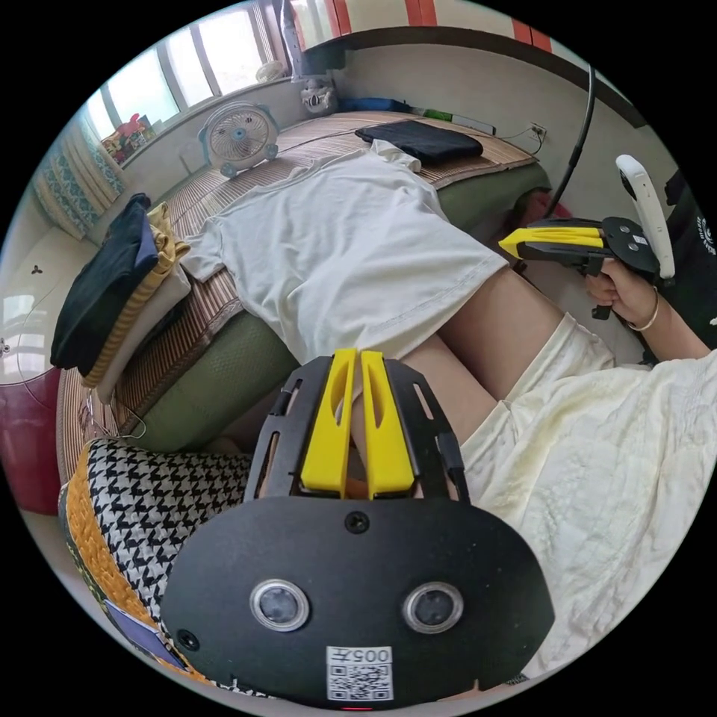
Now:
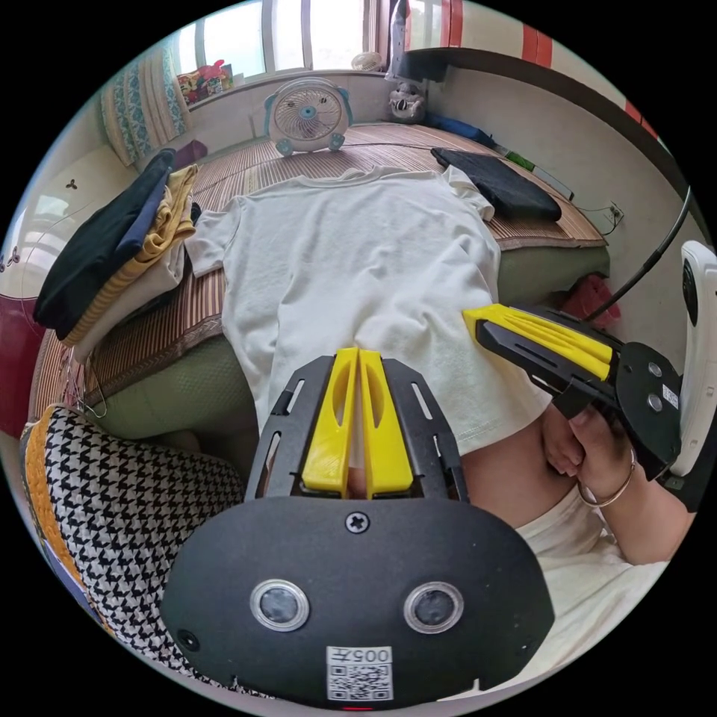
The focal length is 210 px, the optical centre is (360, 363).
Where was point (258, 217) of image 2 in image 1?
[236, 226]
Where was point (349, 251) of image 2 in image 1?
[320, 224]
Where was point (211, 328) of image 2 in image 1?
[232, 310]
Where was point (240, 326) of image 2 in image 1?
[256, 299]
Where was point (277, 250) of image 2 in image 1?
[263, 242]
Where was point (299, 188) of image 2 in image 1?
[259, 196]
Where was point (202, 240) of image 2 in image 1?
[195, 256]
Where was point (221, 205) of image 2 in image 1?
[196, 230]
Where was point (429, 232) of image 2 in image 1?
[375, 193]
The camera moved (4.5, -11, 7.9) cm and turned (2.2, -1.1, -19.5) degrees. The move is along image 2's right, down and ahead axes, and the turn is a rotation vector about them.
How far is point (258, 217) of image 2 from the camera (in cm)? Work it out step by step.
Match in image 1: (236, 226)
Lens distortion: too large to triangulate
Depth ≈ 39.1 cm
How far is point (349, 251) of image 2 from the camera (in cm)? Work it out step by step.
Match in image 1: (320, 224)
Lens distortion: too large to triangulate
Depth ≈ 35.8 cm
